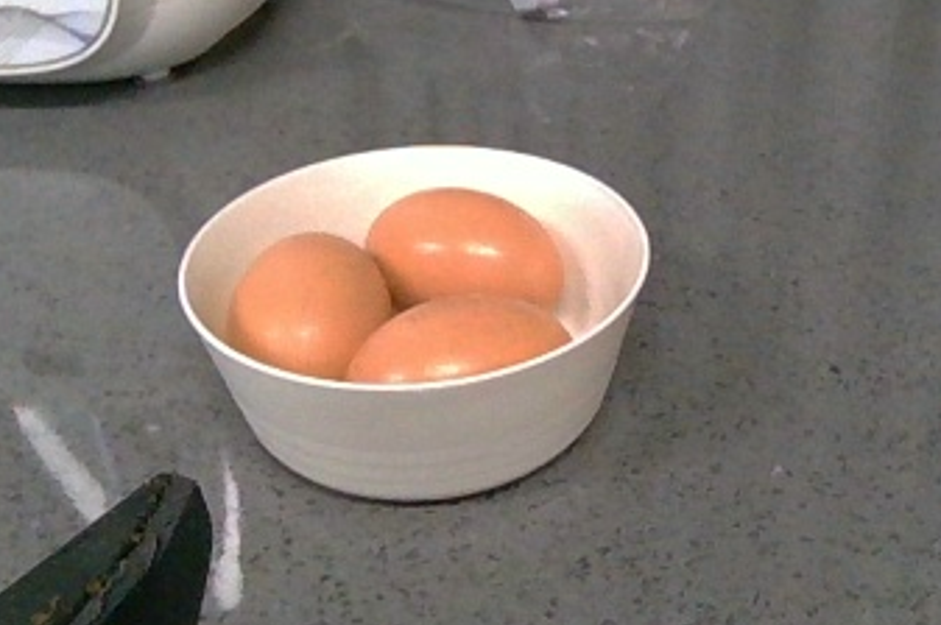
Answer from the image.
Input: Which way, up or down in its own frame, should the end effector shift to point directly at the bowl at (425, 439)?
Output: down
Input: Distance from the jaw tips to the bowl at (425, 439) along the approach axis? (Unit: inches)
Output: 4.8 inches
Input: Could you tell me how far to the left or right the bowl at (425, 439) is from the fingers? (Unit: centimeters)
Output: 3.6 centimeters left
